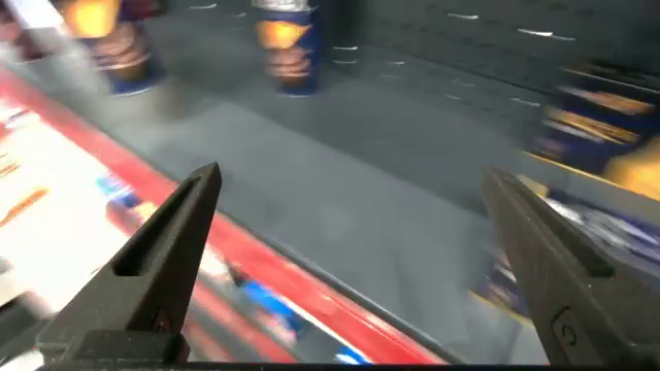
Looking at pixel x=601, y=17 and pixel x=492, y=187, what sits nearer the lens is pixel x=492, y=187.
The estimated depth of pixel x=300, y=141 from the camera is 15.4 inches.
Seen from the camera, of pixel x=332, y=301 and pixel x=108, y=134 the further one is pixel x=108, y=134.
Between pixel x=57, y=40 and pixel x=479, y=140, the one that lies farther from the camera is pixel x=57, y=40.
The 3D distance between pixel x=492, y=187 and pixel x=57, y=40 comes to 29.2 inches.
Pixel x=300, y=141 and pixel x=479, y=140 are 7.9 inches apart.
